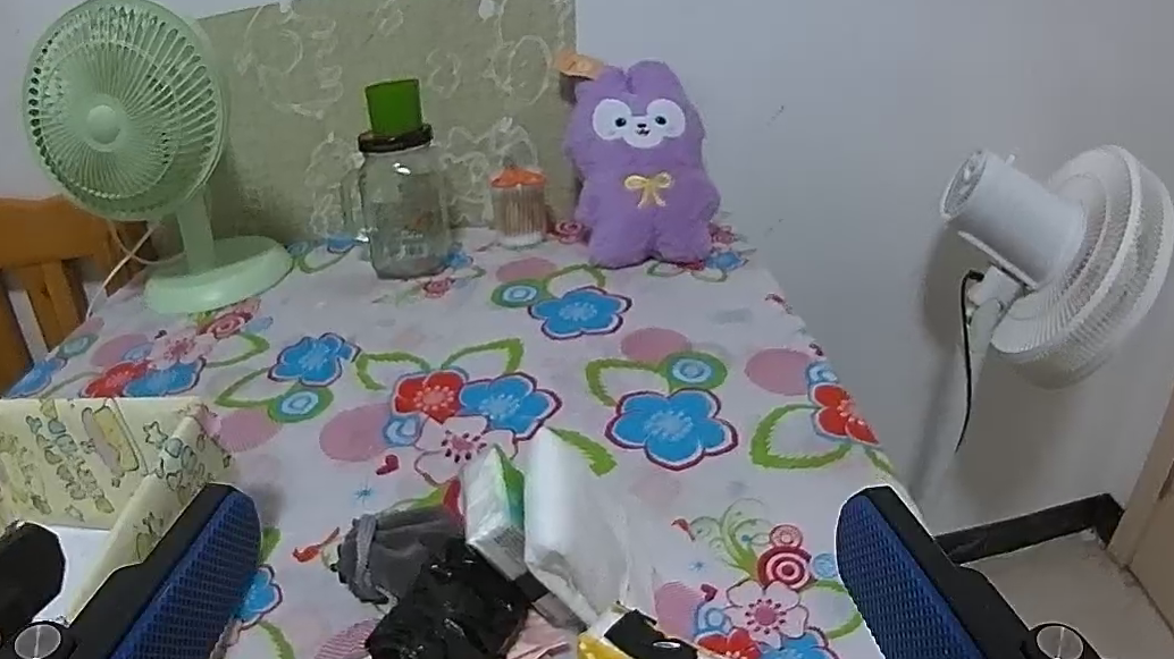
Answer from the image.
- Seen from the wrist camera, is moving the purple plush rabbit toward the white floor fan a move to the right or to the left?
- Right.
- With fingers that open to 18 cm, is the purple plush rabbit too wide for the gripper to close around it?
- No.
